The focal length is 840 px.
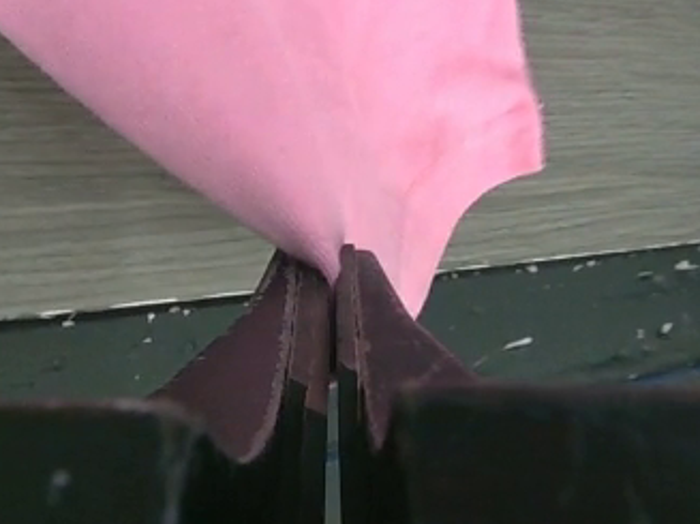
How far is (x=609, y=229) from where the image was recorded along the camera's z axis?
1.055 feet

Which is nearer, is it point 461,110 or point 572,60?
point 461,110

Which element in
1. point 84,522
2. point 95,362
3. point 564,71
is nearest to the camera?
point 84,522

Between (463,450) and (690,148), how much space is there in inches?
12.92

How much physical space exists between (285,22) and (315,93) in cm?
2.0

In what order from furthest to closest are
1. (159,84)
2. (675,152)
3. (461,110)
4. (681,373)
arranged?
(681,373) → (675,152) → (461,110) → (159,84)

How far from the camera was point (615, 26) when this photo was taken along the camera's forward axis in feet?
0.943

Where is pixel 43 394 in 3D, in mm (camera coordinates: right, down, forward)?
(-80, 34, 224)

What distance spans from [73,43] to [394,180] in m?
0.098

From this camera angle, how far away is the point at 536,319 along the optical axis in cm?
31.7

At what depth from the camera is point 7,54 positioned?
0.190 meters

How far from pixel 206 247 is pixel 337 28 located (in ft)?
0.230

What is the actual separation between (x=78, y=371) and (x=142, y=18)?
0.317 feet

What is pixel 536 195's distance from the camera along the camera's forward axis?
29.5 centimetres

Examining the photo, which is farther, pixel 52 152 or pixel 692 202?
pixel 692 202

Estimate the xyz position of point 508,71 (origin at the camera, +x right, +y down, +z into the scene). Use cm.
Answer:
(4.9, -5.9, 25.7)

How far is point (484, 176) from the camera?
263 millimetres

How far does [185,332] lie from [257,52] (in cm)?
8.3

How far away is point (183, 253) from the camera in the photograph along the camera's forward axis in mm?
232

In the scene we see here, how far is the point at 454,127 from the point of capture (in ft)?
0.822

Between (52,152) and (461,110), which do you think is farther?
(461,110)

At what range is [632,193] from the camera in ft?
1.056

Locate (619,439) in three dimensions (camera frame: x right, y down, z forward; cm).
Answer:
(1.1, 0.7, 3.5)
